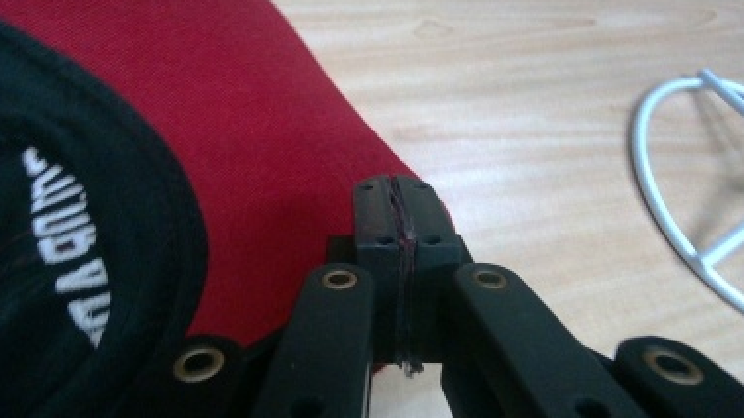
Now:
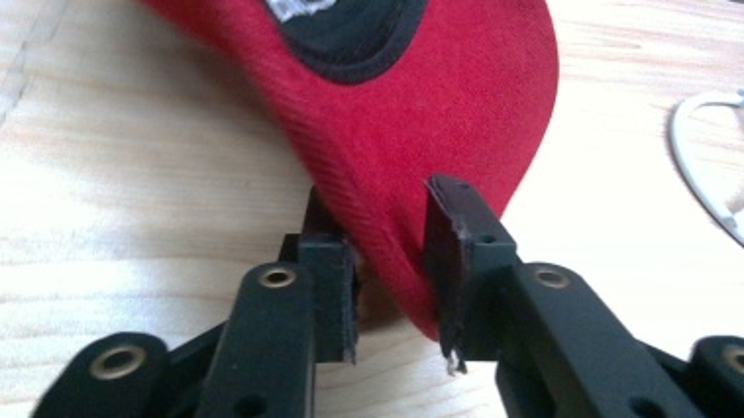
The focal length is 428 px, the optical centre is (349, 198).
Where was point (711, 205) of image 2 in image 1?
[676, 239]
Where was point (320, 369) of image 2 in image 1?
out of view
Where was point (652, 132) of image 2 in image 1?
[613, 148]
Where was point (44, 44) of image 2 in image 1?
out of view
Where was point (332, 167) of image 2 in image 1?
moved
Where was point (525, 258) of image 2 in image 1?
hidden
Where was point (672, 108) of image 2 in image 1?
[632, 108]
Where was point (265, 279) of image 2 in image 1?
on the gripper
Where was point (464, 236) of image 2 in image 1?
on the gripper
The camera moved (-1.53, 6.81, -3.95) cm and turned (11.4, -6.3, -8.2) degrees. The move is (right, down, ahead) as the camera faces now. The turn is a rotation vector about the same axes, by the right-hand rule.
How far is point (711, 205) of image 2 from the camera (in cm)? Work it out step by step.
In image 1: (676, 239)
Lens distortion: small
Without the rotation = (676, 239) rotated by (-11.4, 6.3, 8.2) degrees = (762, 395)
Shift in y = 395 − 205 = 190 px
Pixels from centre = 395 − 198 = 197 px
Depth = (focal length × move down − pixels from centre × move ahead) ÷ shift = (428 × 6.81 − 197 × (-3.95)) ÷ 190 = (2914.68 − (-778.15)) ÷ 190 = 3692.83 ÷ 190 = 19.4 cm
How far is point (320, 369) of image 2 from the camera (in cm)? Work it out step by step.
In image 1: out of view, so can't triangulate
Depth ≈ 12.4 cm
